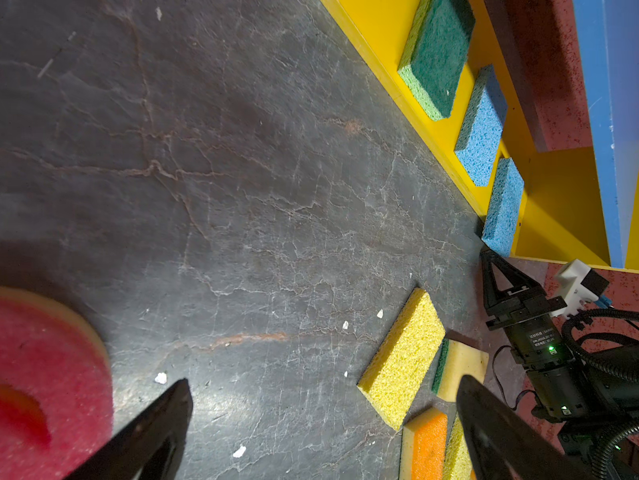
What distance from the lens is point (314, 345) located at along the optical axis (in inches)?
8.73

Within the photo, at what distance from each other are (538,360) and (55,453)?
0.441 meters

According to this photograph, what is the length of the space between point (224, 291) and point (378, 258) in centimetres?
15.1

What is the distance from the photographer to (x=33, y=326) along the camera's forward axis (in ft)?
0.313

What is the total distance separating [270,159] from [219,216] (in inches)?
1.99

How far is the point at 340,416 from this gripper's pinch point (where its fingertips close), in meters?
0.184

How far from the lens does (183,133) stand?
15.1 cm

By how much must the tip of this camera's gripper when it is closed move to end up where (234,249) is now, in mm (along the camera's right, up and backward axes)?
(-55, 45, -80)

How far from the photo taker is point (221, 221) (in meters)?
0.168

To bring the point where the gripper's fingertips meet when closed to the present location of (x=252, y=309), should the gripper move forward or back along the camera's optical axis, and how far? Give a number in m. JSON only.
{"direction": "forward", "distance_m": 0.091}

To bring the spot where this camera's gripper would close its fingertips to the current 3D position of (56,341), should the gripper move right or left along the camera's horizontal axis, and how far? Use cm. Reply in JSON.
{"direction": "left", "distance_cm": 9.6}

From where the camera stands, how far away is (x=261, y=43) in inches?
6.84

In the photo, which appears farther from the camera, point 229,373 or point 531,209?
point 531,209

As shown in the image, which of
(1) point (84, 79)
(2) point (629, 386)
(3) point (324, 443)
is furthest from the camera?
(2) point (629, 386)

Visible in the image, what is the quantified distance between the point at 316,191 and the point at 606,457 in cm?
39.2

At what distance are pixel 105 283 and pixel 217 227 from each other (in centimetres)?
6.0

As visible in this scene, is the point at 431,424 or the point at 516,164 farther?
the point at 516,164

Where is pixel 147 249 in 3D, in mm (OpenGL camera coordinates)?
(-92, -5, -145)

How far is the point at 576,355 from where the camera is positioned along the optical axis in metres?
0.319

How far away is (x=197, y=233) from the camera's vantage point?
160 mm

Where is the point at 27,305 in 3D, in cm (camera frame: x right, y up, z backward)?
(-11.0, -2.3, -10.4)

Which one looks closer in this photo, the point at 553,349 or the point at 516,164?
the point at 553,349

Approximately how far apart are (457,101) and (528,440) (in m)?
0.332

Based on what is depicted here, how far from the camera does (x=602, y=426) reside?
0.944 ft

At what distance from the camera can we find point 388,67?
23.1 centimetres

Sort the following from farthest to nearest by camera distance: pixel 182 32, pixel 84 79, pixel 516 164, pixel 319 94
pixel 516 164 → pixel 319 94 → pixel 182 32 → pixel 84 79

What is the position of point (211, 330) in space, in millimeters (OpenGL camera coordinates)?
(-67, -52, -169)
